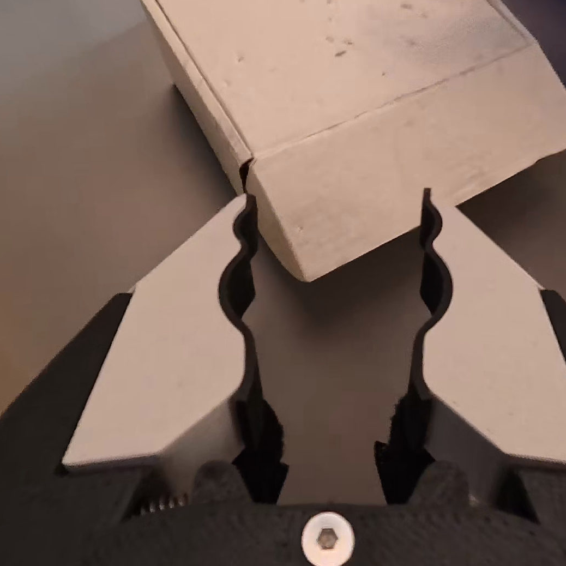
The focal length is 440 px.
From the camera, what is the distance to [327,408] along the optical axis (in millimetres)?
192

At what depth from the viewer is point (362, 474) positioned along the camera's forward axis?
183 mm

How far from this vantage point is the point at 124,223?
220 mm

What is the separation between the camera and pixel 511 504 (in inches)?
2.45

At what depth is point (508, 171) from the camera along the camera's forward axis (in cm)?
17.6

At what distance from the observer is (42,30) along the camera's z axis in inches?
10.22

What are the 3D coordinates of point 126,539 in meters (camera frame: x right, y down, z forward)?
(-0.017, 0.029, 0.057)

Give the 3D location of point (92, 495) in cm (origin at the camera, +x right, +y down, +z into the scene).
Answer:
(-2.4, 2.7, 6.6)

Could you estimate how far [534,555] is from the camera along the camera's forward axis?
49mm

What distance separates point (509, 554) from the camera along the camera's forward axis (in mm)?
49

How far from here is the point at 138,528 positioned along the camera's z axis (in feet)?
0.190
